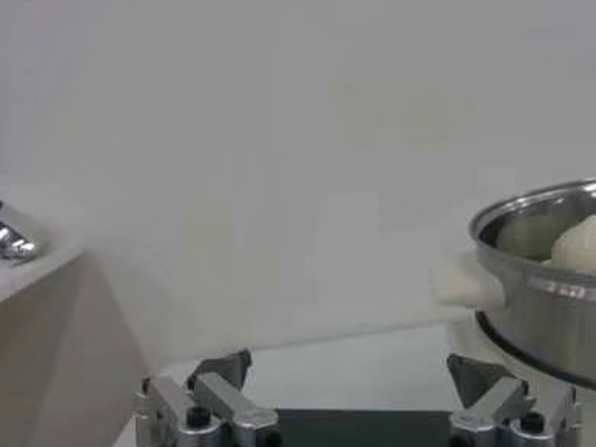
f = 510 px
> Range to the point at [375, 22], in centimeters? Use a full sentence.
From where the picture was taken, the point at [375, 22] is about 63.9 cm away.
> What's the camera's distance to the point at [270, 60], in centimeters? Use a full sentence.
The estimated depth of the point at [270, 60] from the camera is 65.8 cm.
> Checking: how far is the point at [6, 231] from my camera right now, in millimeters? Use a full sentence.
Relative to the camera, the point at [6, 231] sits at a depth of 650 mm.
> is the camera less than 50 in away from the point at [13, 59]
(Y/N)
Y
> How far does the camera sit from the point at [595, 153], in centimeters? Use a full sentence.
The estimated depth of the point at [595, 153] from the camera is 65.2 cm.
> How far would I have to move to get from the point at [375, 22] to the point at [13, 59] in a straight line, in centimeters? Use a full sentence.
The direct distance between the point at [375, 22] and the point at [13, 59] works out to 46.8 cm.
